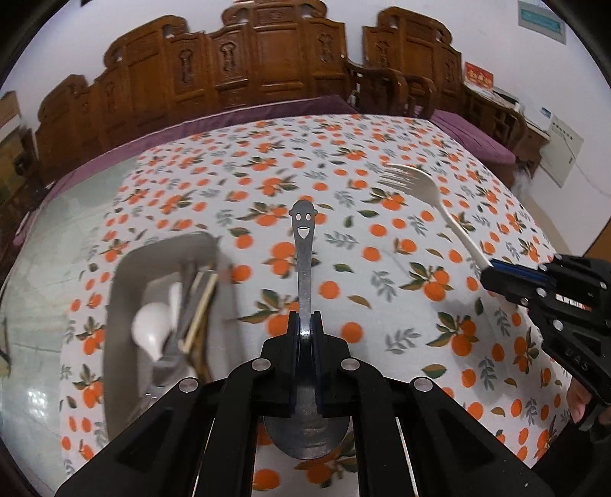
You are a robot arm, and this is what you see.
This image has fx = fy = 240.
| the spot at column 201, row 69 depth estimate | 79 centimeters |
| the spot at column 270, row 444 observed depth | 15 centimeters |
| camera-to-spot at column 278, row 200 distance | 32 centimeters |
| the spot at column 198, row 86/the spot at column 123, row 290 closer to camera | the spot at column 123, row 290 |
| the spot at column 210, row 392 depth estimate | 7 centimeters |
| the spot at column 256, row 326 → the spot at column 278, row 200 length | 18 centimeters |
